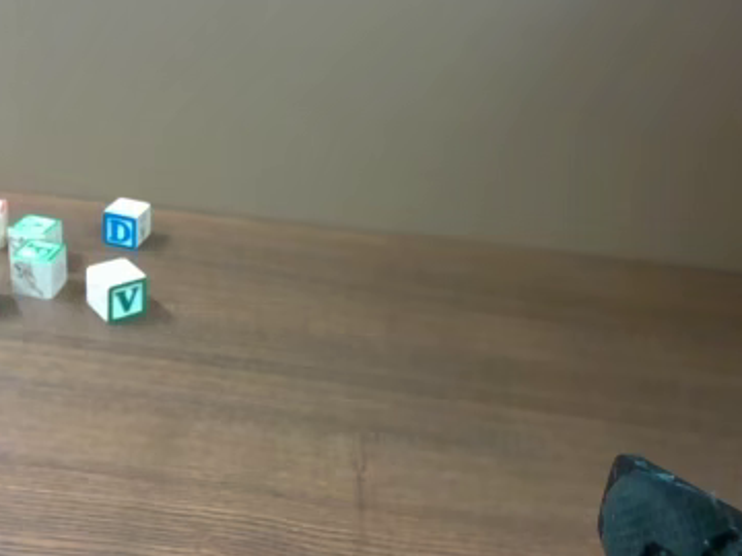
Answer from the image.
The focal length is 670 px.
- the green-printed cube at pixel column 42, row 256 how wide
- Roughly 0.035 m.
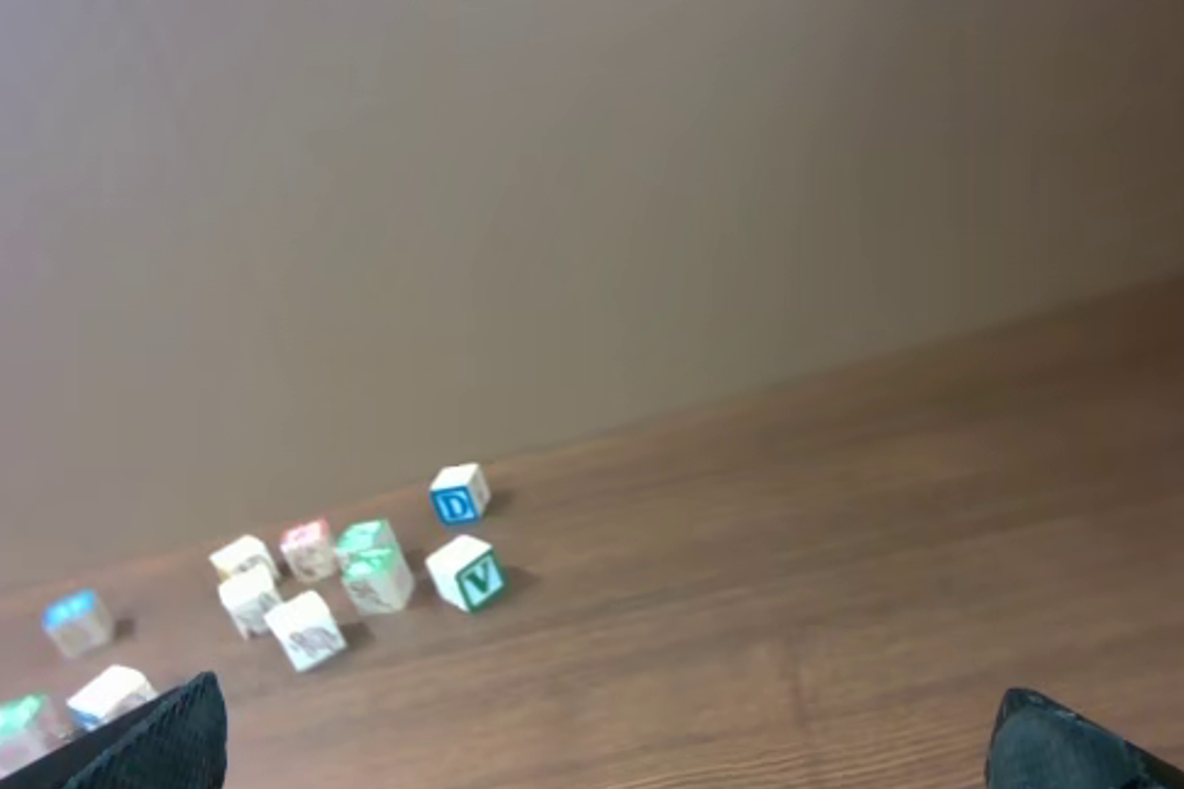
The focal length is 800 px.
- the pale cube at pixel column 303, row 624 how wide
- Roughly 0.031 m.
